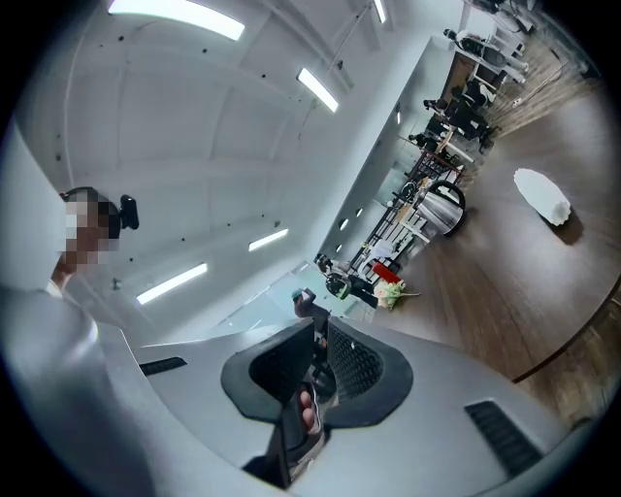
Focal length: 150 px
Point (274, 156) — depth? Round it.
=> I'd say 9 feet.
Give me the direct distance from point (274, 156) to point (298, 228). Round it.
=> Best guess: 7 feet.
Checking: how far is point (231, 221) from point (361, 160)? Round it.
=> Straight line: 11 feet.
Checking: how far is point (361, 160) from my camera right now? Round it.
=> About 10 feet.
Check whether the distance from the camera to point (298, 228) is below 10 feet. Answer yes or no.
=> No.
